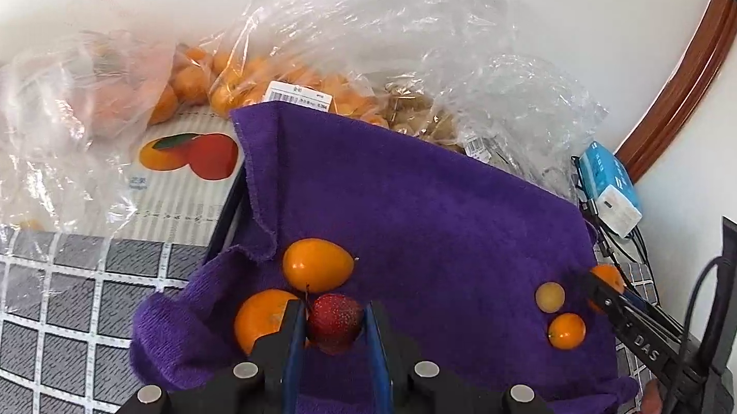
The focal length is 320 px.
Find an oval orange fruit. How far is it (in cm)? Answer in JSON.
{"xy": [260, 316], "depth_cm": 14.7}
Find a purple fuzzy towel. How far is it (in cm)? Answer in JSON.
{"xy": [455, 244], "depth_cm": 23.9}
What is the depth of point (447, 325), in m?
0.20
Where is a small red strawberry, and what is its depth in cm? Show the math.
Position in the image: (334, 318)
Edges: (322, 349), (346, 296)
Span in pixels = sqrt((346 - 322)**2 + (349 - 296)**2) = 58 px
Actual span ~ 2.3 cm
Distance from the camera = focal length * actual span / span in pixels = 320 * 2.3 / 58 = 12.7 cm
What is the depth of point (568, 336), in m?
0.19
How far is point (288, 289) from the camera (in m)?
0.18
